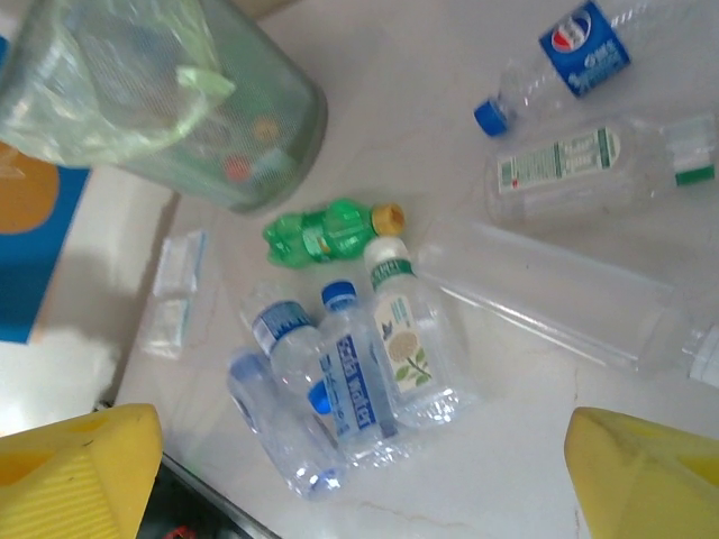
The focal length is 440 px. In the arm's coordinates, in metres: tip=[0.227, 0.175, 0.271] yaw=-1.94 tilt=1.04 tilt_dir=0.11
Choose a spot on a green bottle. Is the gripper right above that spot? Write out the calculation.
Green bottle: pixel (335, 233)
Going straight down, the gripper lands at: (608, 450)
Gap right in the image ≈ -0.183 m
Gap up in the image ≈ 0.189 m
Image right, in the arm's axes = (cos(yaw), sin(yaw)) = (cos(-1.94), sin(-1.94)) = (-0.361, -0.933)
Image up, in the arm's axes = (-sin(yaw), cos(yaw)) = (0.933, -0.361)
Move = gap right × image right + gap up × image up = -0.183 × (-0.361, -0.933) + 0.189 × (0.933, -0.361) = (0.242, 0.103) m
Goal = tip + move = (0.227, 0.175) + (0.242, 0.103) = (0.469, 0.278) m
Length of the move = √(0.242² + 0.103²) = 0.263 m
Lined up (within 0.02 m)? 0.263 ≥ 0.02, so no
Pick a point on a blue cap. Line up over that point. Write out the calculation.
Blue cap: pixel (490, 117)
Going straight down, the gripper lands at: (608, 450)
Gap right in the image ≈ -0.032 m
Gap up in the image ≈ 0.258 m
Image right, in the arm's axes = (cos(yaw), sin(yaw)) = (cos(-1.94), sin(-1.94)) = (-0.361, -0.933)
Image up, in the arm's axes = (-sin(yaw), cos(yaw)) = (0.933, -0.361)
Move = gap right × image right + gap up × image up = -0.032 × (-0.361, -0.933) + 0.258 × (0.933, -0.361) = (0.252, -0.063) m
Goal = tip + move = (0.227, 0.175) + (0.252, -0.063) = (0.479, 0.112) m
Length of the move = √(0.252² + (-0.063)²) = 0.260 m
Lined up before moving (within 0.02 m)? 0.260 ≥ 0.02, so no
